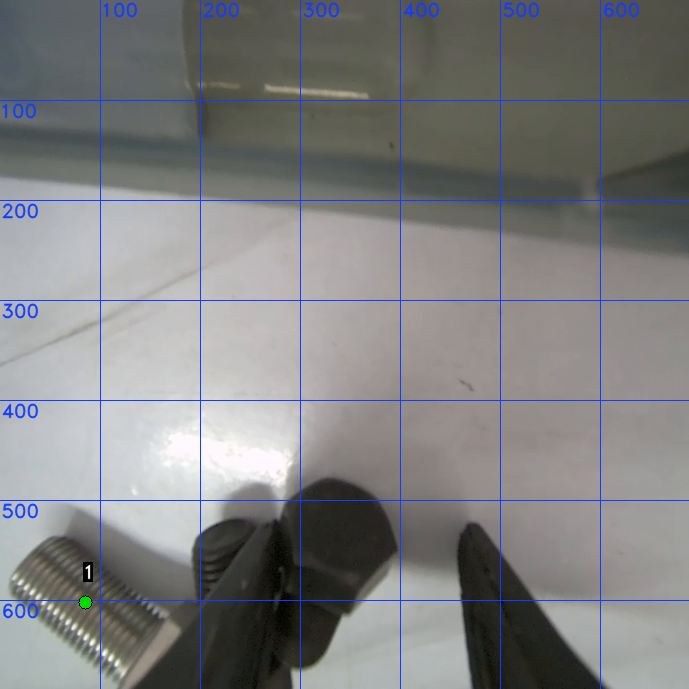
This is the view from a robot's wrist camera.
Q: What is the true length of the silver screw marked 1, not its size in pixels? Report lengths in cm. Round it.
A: 4
